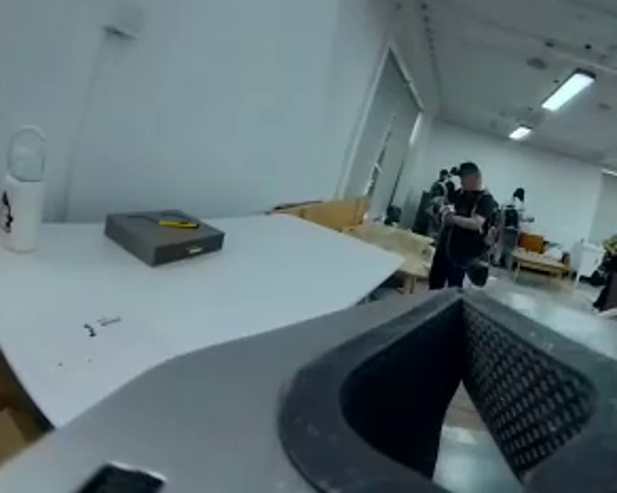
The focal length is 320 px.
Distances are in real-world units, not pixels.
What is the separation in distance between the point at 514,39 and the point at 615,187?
3.653m

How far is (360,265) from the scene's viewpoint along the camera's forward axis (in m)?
1.123

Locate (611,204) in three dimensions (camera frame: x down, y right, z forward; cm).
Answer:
(-34.0, 482.5, 367.0)

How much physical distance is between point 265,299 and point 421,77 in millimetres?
4239

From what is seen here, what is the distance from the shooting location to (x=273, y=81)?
1.363 meters

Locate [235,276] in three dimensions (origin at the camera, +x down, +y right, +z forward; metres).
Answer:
(0.072, -0.174, 0.844)

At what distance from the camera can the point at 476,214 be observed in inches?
96.39

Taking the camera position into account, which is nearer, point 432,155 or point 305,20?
point 305,20

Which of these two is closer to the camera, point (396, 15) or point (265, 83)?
point (265, 83)

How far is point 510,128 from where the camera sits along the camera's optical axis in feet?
13.094

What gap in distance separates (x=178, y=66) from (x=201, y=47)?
0.351 ft

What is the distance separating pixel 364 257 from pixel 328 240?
175 mm

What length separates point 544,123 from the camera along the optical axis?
383.5cm

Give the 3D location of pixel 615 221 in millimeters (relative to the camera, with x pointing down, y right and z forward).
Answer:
(-35, 4912, 3704)

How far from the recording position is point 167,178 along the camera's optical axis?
1.134 meters

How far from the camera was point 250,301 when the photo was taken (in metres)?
0.754

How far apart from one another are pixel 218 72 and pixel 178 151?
30.3cm

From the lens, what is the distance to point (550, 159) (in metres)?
4.008

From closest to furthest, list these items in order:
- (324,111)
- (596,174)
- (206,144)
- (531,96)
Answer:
1. (206,144)
2. (324,111)
3. (531,96)
4. (596,174)

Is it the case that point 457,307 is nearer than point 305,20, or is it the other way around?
point 457,307

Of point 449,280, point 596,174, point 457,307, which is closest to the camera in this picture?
point 457,307

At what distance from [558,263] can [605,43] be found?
13.467 ft

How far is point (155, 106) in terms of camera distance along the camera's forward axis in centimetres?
95.8
